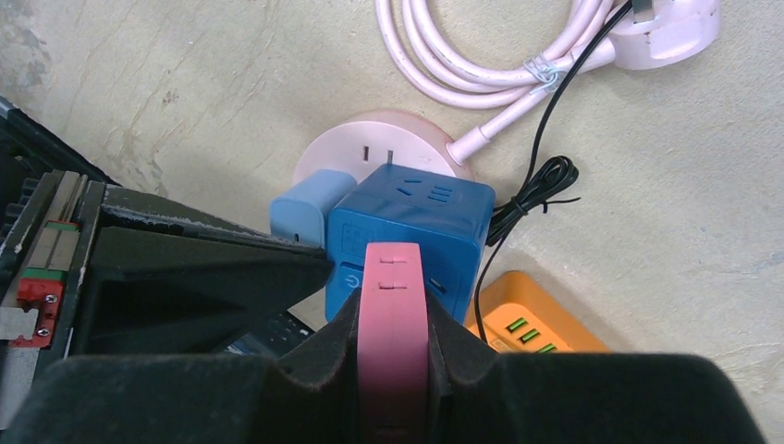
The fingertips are 9.7 centimetres off the work surface.
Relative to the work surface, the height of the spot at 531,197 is 1.9 centimetres.
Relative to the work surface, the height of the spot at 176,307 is 13.3 centimetres.
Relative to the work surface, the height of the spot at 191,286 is 13.0 centimetres.
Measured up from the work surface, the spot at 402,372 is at 14.9 centimetres.
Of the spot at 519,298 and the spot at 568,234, the spot at 568,234 is lower.
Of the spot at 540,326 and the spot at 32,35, the spot at 540,326 is higher.
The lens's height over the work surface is 21.4 centimetres.
